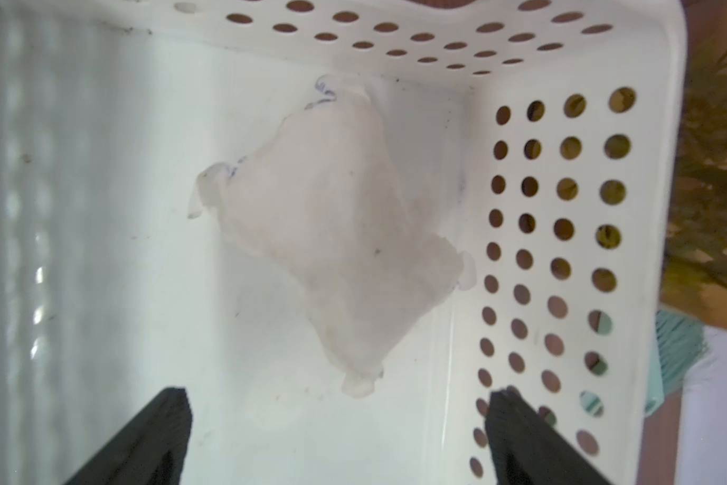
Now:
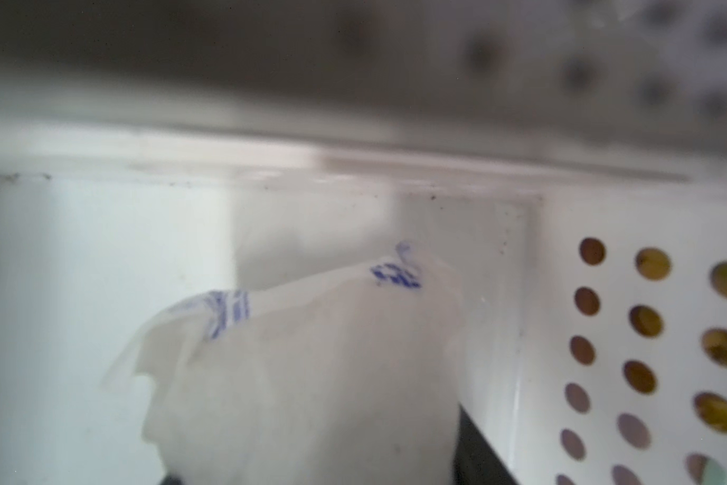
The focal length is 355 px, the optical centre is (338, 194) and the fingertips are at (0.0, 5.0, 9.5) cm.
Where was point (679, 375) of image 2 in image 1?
[548, 177]
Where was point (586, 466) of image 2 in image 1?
[501, 261]
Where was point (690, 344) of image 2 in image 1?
[554, 154]
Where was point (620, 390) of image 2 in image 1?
[519, 200]
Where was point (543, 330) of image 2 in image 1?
[475, 181]
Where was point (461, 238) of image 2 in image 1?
[413, 110]
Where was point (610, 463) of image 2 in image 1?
[515, 251]
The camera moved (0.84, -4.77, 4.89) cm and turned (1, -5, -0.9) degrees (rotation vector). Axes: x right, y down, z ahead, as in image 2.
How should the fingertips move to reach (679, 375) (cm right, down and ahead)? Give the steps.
Match in image 1: (548, 177)
Lens distortion: small
Without the rotation = (548, 177) rotated by (-1, 5, 0.9) degrees = (592, 186)
Shift in y = 186 − 375 = -189 px
Pixels from centre = 186 − 194 = -8 px
Depth = (focal length × move down − pixels from centre × move ahead) ÷ shift = (355 × (-4.77) − (-8) × 4.89) ÷ (-189) = (-1693.35 − (-39.12)) ÷ (-189) = -1654.23 ÷ (-189) = 8.8 cm
Right of the camera ≈ 8.5 cm
Down from the camera ≈ 4.1 cm
From the fingertips = (right, down, depth) − fingertips = (8.5, 4.1, 8.8) − (0.0, 5.0, 9.5) = (8.5, -0.9, -0.7) cm
If I closed now, would that point be between the fingertips? no
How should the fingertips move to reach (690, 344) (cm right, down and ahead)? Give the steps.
Match in image 1: (554, 154)
Lens distortion: small, but non-square pixels can throw off triangulation
Estimated depth ≈ 9.3 cm
Right of the camera ≈ 9.3 cm
Down from the camera ≈ 3.6 cm
From the fingertips = (right, down, depth) − fingertips = (9.3, 3.6, 9.3) − (0.0, 5.0, 9.5) = (9.3, -1.4, -0.2) cm
If I closed now, would that point be between the fingertips? no
